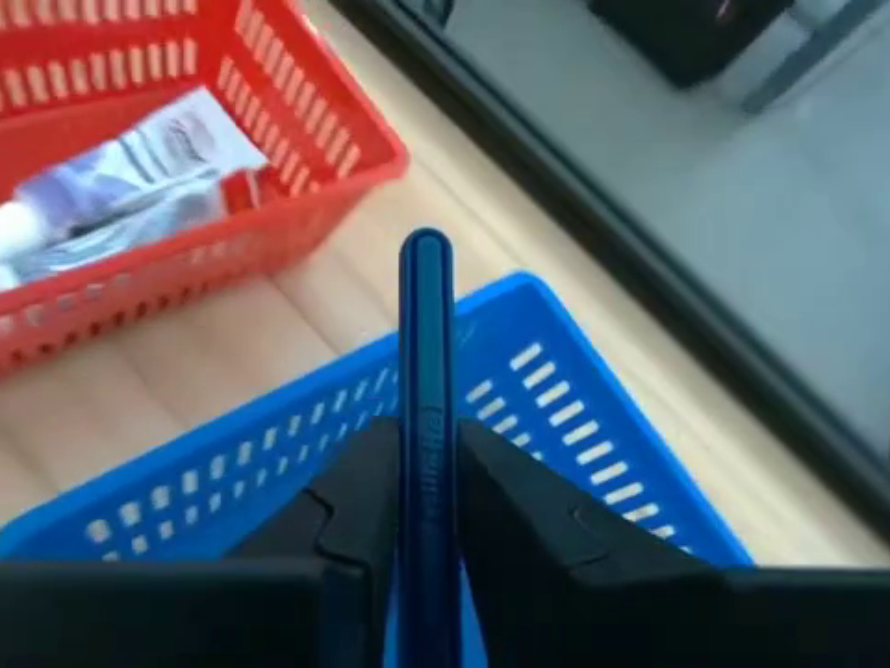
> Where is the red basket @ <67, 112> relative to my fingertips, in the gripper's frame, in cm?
Go 12.4 centimetres left, 5.6 centimetres up and 13.7 centimetres forward.
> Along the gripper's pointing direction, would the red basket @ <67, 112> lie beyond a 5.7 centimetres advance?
Yes
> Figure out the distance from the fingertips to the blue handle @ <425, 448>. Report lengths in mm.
Roughly 17 millimetres.
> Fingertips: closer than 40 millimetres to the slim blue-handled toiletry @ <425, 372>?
Yes
